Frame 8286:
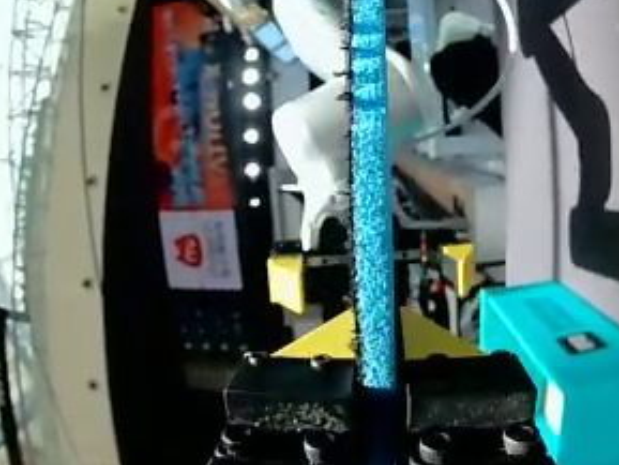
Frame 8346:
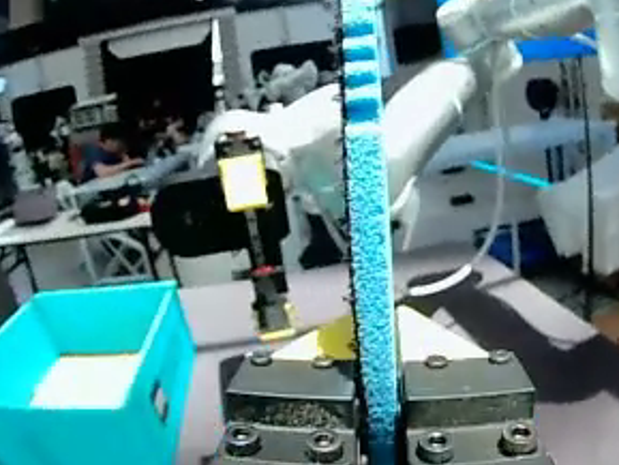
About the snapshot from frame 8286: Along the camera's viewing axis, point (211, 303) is 6510 mm out.
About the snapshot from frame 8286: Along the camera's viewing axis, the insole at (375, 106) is 85 mm out.
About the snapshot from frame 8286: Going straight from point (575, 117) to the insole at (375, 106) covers 644 mm.
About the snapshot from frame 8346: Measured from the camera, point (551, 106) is 3274 mm away.
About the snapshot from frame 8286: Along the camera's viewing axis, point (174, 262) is 6372 mm out.
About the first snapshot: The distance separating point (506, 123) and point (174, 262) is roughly 5985 mm.
